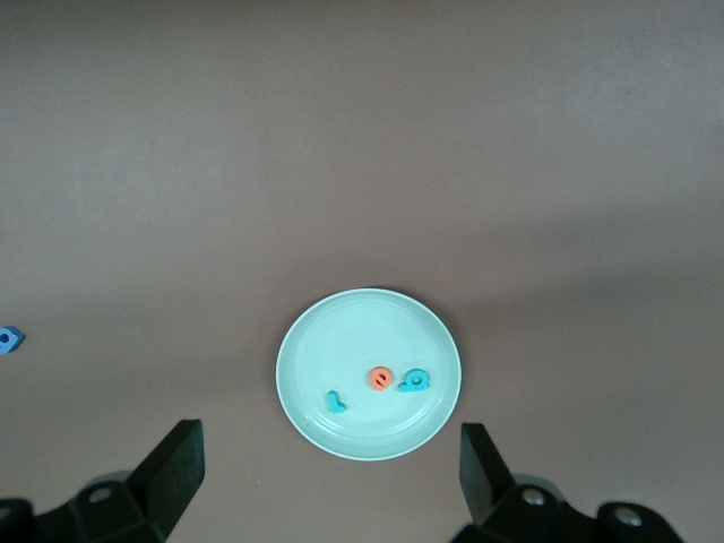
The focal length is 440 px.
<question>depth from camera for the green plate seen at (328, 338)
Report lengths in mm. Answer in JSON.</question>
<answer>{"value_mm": 479}</answer>
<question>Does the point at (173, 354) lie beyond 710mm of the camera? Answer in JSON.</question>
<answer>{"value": false}</answer>
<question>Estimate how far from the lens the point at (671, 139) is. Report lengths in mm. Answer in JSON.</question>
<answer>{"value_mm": 436}</answer>
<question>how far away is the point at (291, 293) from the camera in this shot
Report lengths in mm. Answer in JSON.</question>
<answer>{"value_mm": 475}</answer>
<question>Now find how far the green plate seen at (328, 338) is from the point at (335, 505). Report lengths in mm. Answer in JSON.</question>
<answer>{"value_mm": 215}</answer>
